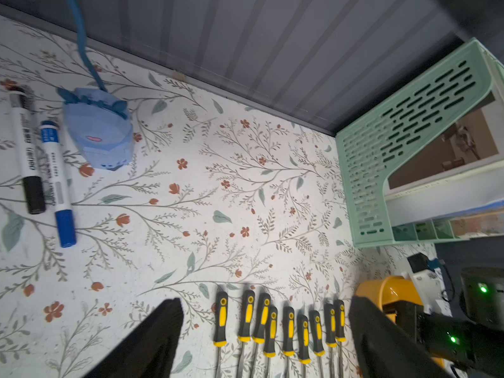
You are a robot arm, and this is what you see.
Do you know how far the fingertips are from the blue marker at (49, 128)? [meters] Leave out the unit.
0.312
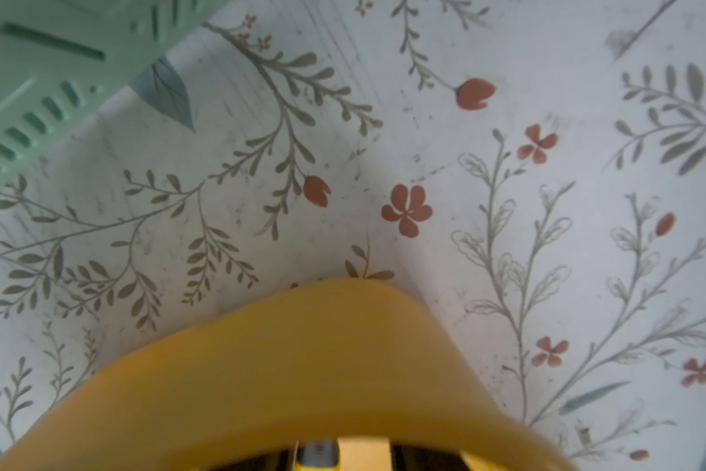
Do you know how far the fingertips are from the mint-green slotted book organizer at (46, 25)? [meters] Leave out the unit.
0.109
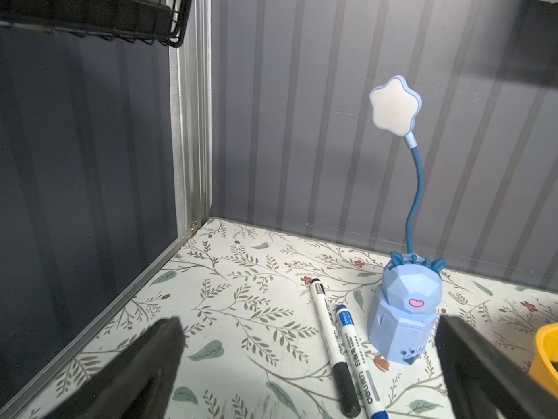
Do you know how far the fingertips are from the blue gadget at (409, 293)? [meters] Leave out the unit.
0.191
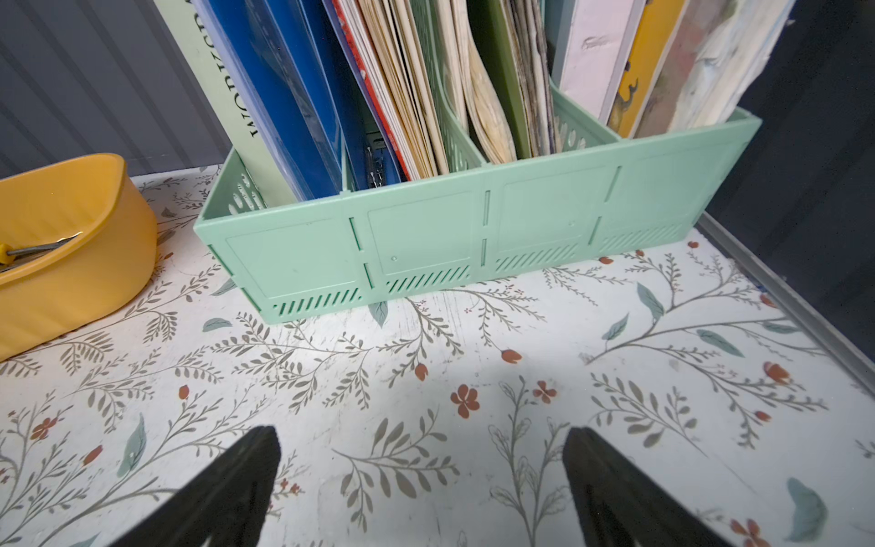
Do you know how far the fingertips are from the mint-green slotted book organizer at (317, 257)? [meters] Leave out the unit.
0.136
